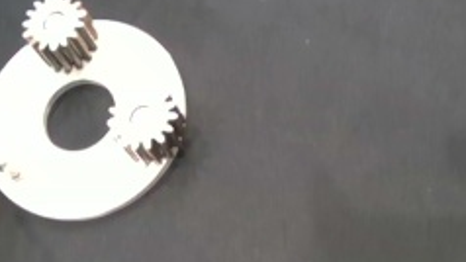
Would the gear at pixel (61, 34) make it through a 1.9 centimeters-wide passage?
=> No
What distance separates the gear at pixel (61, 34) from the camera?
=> 39.4 centimeters
